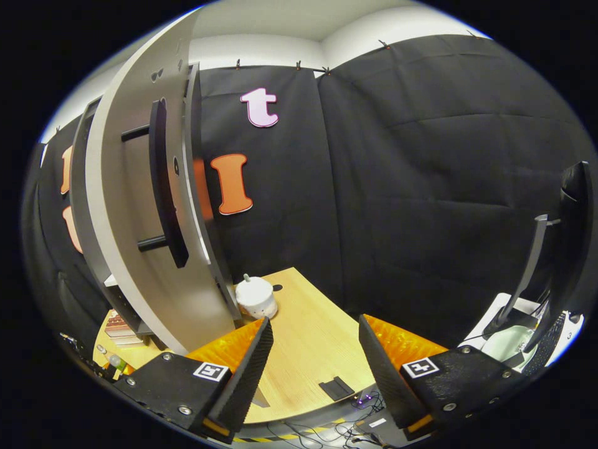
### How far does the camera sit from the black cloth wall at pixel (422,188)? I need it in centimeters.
The depth is 20.7 centimeters.

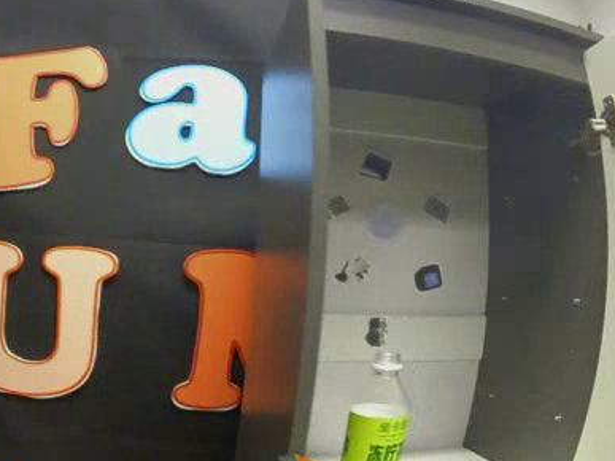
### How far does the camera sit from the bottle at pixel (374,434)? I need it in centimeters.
The depth is 46.7 centimeters.

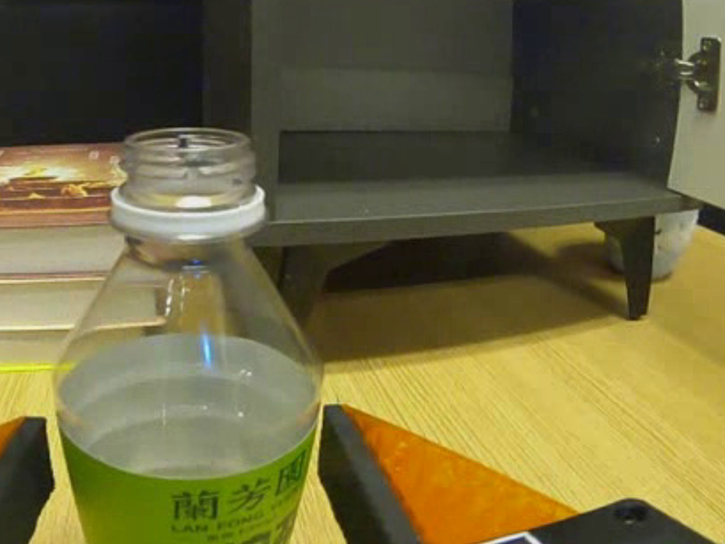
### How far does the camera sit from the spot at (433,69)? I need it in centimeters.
The depth is 57.8 centimeters.

